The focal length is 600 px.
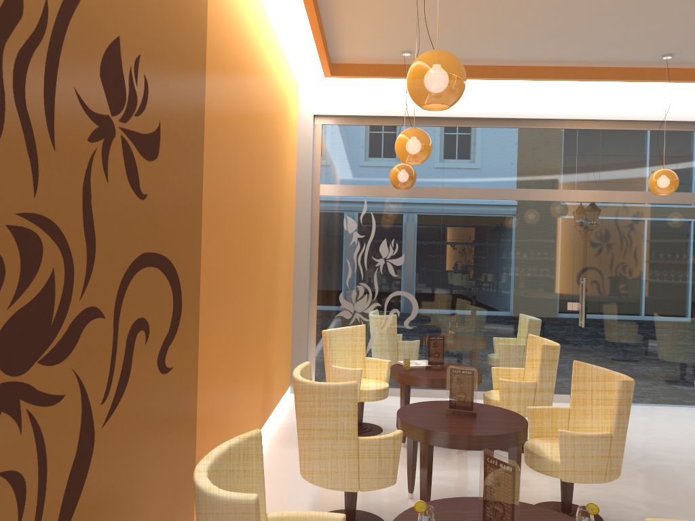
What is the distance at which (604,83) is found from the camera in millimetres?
7122

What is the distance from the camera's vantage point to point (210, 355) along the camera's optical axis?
3796 mm

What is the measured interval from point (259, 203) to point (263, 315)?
1.06 m

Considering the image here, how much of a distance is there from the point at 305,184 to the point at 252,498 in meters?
5.98

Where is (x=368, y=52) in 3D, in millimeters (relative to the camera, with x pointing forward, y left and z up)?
(6649, -229, 2298)

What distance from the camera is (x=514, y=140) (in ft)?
24.6

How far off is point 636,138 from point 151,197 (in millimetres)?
6582

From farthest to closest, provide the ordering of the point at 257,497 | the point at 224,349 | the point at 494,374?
the point at 494,374, the point at 224,349, the point at 257,497

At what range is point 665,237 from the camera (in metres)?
7.41

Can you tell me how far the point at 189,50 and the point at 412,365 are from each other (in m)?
3.69

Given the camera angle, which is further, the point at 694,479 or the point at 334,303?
the point at 334,303

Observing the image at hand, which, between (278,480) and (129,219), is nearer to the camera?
(129,219)

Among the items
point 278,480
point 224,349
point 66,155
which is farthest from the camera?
point 278,480

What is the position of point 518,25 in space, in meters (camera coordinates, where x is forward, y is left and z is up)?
(5.77, -1.64, 2.25)

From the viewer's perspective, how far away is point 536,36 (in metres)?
6.03

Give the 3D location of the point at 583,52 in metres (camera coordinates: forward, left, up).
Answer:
(6.46, -2.53, 2.23)

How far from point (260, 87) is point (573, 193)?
4.28 meters

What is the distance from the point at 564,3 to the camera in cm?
526

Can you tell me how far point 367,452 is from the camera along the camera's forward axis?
3.53 m

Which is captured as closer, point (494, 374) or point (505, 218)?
point (494, 374)

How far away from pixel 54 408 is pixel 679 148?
765 cm

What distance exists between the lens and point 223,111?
395cm

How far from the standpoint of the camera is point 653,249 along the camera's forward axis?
7.42 meters
